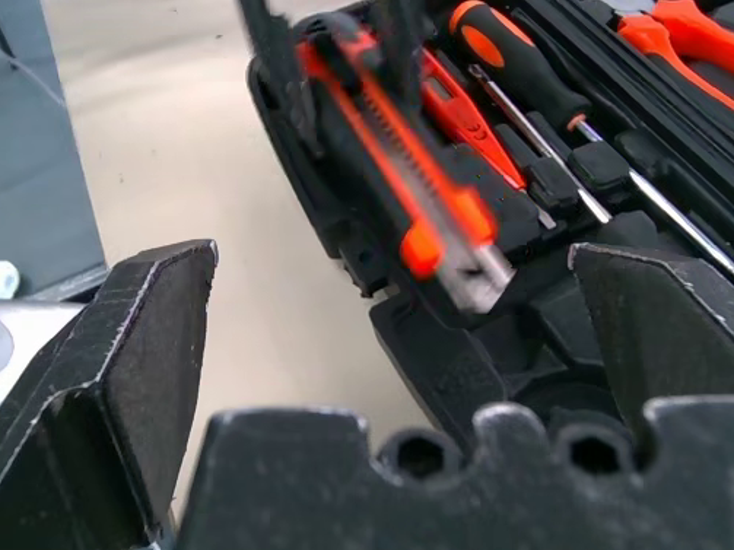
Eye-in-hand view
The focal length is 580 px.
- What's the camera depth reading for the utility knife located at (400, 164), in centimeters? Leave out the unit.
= 19.5
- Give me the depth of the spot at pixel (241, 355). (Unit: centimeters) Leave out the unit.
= 21.0
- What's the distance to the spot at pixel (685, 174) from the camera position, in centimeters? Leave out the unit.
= 22.0
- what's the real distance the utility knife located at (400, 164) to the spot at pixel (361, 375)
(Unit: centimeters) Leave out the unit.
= 7.5
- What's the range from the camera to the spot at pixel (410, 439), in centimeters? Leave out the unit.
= 5.4
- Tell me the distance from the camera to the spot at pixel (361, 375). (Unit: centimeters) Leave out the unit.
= 20.6
